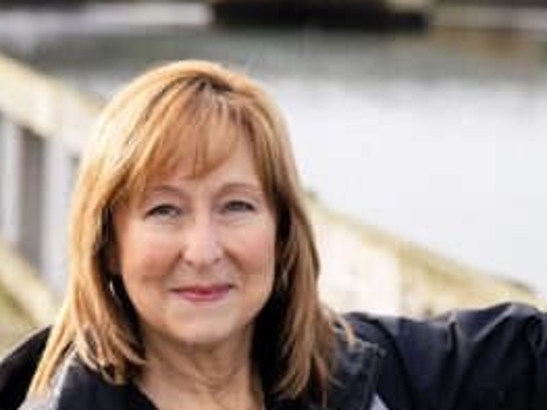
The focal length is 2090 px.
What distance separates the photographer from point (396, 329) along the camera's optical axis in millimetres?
2305

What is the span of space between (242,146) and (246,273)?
13 cm

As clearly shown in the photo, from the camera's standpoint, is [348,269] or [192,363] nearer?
[192,363]

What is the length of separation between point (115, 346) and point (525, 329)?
0.49m

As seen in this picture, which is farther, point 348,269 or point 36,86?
point 36,86

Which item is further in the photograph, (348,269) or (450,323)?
(348,269)

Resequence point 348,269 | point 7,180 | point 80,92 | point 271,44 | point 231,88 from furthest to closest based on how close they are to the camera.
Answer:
point 271,44, point 7,180, point 80,92, point 348,269, point 231,88

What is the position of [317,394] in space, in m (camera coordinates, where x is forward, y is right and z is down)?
(2.16, 0.05, 0.20)

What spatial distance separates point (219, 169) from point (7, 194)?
11343mm

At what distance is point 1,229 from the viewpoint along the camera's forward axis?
27.4ft

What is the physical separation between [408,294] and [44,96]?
3177mm

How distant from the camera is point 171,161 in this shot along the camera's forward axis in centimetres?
203

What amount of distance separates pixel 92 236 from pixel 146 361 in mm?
145

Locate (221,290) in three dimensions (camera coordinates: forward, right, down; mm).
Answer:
(2100, -52, 86)

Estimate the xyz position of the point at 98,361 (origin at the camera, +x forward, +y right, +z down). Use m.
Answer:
(2.05, -0.17, 0.15)

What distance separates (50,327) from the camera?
222cm

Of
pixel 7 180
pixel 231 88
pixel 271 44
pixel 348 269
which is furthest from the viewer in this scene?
pixel 271 44

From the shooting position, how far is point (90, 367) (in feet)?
6.70

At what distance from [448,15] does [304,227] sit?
5945 centimetres

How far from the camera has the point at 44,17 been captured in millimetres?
60563

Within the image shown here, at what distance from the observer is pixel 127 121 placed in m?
2.04

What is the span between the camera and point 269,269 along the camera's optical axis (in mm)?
2130

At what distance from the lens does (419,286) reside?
3456 millimetres
